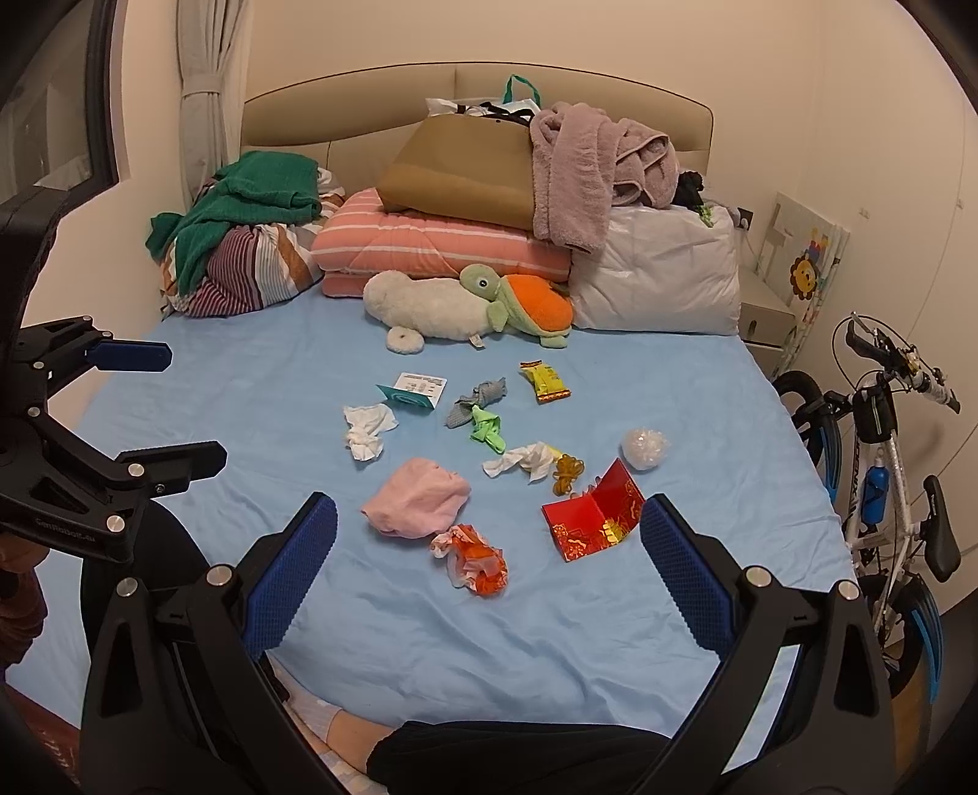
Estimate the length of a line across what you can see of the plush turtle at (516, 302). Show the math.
Real span ~ 24.3 cm
Endpoints: (463, 285), (571, 321)
Span in the image = sqrt((571 - 463)**2 + (321 - 285)**2) = 114 px
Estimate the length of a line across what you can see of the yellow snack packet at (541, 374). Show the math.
Real span ~ 8.2 cm
Endpoints: (534, 361), (555, 399)
Span in the image = sqrt((555 - 534)**2 + (399 - 361)**2) = 43 px
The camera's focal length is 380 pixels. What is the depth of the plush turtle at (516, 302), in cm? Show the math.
Depth = focal length * real span / span in the image = 380 * 24.3 / 114 = 81.0 cm
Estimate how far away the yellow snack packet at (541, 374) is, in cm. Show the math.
Depth = focal length * real span / span in the image = 380 * 8.2 / 43 = 72.5 cm
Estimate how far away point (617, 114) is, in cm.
90.9
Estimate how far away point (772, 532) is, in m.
0.459
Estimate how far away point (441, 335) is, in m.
0.755
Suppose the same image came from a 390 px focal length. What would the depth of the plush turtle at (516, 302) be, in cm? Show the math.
Depth = focal length * real span / span in the image = 390 * 24.3 / 114 = 83.1 cm
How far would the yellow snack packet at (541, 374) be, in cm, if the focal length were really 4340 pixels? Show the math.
Depth = focal length * real span / span in the image = 4340 * 8.2 / 43 = 827.6 cm
